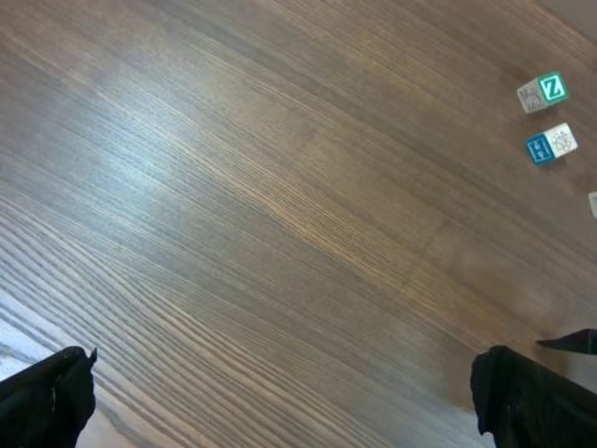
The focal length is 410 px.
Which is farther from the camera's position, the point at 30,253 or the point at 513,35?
the point at 513,35

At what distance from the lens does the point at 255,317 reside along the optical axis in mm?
388

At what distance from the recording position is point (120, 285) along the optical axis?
372mm

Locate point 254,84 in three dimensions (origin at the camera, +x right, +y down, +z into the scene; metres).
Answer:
(-0.046, -0.144, 0.414)

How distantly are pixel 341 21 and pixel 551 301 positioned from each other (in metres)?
0.380

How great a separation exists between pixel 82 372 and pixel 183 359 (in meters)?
0.302

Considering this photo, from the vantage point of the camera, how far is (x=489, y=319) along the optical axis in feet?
1.399

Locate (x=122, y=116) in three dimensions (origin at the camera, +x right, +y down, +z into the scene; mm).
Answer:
(-172, -105, 389)

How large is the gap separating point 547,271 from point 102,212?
466 mm

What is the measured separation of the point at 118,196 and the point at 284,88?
197mm

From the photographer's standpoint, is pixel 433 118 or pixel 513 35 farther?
pixel 513 35

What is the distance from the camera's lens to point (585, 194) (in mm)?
463

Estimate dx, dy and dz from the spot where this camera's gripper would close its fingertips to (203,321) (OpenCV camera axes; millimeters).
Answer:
(-87, 58, 285)

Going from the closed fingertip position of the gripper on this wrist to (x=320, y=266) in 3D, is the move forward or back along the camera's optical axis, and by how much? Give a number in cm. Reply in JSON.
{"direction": "forward", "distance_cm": 30.8}

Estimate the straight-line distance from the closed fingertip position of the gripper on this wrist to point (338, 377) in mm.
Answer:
323

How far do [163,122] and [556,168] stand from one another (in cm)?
43.2

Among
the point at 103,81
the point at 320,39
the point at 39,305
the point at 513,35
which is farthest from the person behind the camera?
the point at 513,35

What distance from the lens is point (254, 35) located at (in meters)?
0.421

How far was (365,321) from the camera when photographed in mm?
404

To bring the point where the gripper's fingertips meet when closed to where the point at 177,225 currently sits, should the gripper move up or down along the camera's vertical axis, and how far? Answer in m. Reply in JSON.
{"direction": "up", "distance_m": 0.032}

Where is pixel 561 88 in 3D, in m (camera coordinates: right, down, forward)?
(0.282, -0.145, 0.436)

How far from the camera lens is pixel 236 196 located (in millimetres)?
398

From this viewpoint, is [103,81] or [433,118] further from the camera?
[433,118]

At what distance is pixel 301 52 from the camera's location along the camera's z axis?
0.427 m

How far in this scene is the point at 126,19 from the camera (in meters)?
0.401

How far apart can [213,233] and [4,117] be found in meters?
0.225

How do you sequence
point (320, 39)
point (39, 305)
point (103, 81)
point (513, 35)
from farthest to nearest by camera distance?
point (513, 35)
point (320, 39)
point (103, 81)
point (39, 305)
